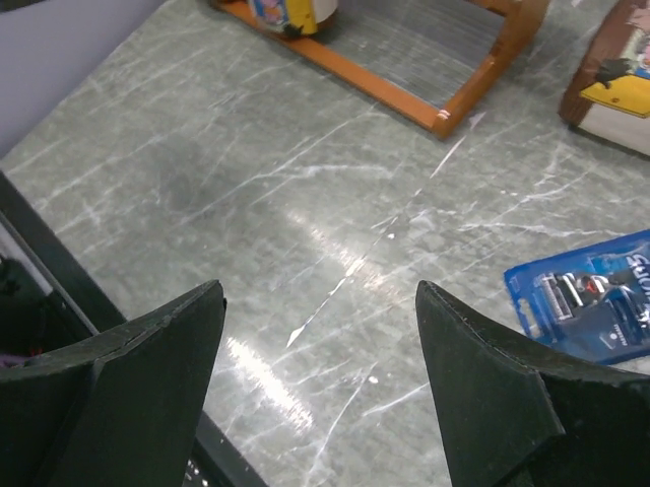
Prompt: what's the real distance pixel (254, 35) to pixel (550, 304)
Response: 49.4 centimeters.

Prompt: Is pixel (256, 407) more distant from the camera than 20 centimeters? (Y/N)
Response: Y.

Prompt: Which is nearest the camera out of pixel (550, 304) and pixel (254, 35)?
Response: Pixel (550, 304).

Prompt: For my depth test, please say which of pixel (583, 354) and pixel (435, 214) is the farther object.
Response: Pixel (435, 214).

